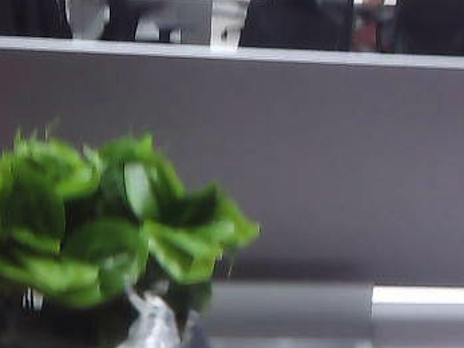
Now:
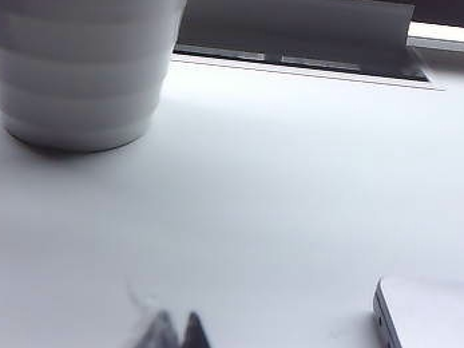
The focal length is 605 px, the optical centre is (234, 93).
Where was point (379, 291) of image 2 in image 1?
out of view
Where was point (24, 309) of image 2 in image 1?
out of view
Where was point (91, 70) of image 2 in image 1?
out of view
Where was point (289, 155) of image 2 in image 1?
out of view
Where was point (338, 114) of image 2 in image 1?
out of view
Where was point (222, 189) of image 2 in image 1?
out of view
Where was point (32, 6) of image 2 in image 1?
out of view
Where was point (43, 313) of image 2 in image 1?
out of view
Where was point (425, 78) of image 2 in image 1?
out of view
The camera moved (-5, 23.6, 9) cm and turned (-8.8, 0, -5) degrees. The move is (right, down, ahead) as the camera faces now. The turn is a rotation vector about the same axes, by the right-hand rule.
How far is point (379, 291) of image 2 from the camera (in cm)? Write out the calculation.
In image 1: out of view, so can't triangulate
Depth ≈ 31.9 cm
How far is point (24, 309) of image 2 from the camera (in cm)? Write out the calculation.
In image 1: out of view, so can't triangulate
Depth ≈ 29.6 cm
